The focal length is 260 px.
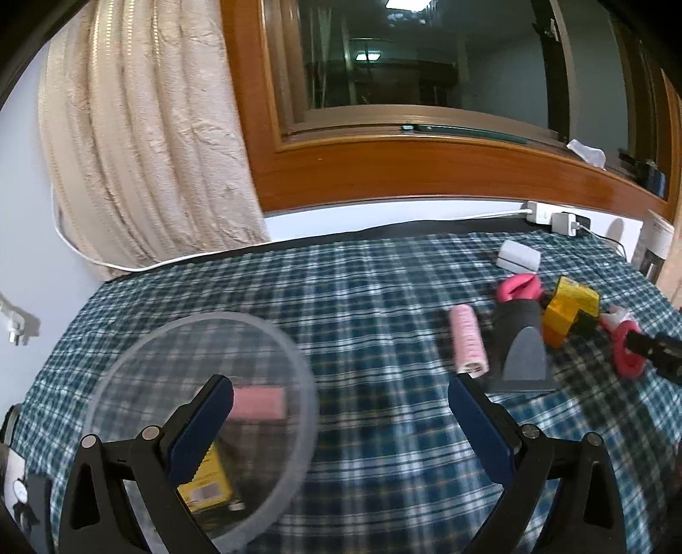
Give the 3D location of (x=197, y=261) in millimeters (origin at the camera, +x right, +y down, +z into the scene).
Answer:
(-265, -69, 424)

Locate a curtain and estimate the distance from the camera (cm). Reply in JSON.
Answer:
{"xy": [141, 149], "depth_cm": 26.4}

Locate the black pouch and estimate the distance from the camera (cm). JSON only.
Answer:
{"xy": [522, 341], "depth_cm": 17.2}

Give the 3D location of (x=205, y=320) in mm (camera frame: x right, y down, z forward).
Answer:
(-137, 21, 237)

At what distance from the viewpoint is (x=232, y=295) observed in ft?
1.06

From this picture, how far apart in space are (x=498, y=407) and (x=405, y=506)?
100 millimetres

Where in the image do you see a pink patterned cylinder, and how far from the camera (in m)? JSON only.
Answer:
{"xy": [468, 341], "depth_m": 0.196}

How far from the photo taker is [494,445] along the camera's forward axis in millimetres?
64

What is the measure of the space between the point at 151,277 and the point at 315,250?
32.2 cm

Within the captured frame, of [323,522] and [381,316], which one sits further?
[381,316]

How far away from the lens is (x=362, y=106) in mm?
425

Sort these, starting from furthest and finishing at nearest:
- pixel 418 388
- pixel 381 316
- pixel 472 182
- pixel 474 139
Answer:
pixel 472 182, pixel 474 139, pixel 381 316, pixel 418 388

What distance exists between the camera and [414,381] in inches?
7.84

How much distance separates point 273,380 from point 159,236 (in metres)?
0.38

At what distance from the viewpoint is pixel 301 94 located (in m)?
0.40

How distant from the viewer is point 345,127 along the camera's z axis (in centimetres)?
40.7

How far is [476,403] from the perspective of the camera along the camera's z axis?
0.270 ft

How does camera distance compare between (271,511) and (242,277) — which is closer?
(271,511)

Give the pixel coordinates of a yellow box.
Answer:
(209, 486)

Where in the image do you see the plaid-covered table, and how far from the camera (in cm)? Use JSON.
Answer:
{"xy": [362, 290], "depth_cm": 30.4}

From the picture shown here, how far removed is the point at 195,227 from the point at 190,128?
177 millimetres

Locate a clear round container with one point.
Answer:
(299, 362)

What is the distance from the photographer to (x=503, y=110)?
16.23 inches
